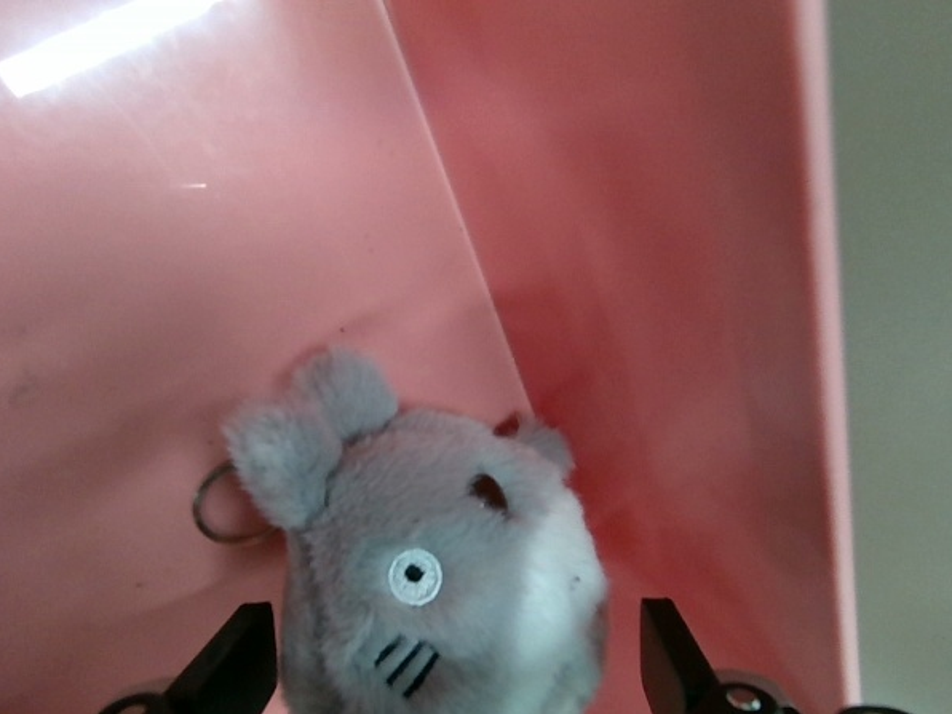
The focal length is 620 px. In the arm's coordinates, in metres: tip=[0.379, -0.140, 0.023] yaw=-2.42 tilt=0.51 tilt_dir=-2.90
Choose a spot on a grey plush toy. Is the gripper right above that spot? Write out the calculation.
Grey plush toy: pixel (443, 626)
Where the gripper would land: (458, 610)
Offset right in the picture: about -0.021 m
Offset up in the picture: about 0.036 m, after correcting for the viewing angle (in raw pixels, the point is below the landing spot)
Picture right, in the arm's axes = (cos(yaw), sin(yaw)) = (cos(-2.42), sin(-2.42)) = (-0.751, -0.661)
Picture up, in the arm's axes = (-sin(yaw), cos(yaw)) = (0.661, -0.751)
Move = offset right * picture right + offset up * picture up = -0.021 * (-0.751, -0.661) + 0.036 * (0.661, -0.751) = (0.040, -0.013) m
New position = tip + move = (0.379, -0.140) + (0.040, -0.013) = (0.419, -0.153) m
Distance to move = sqrt(0.040^2 + (-0.013)^2) = 0.042 m
Lined up (within 0.02 m)? 0.042 >= 0.02, so no
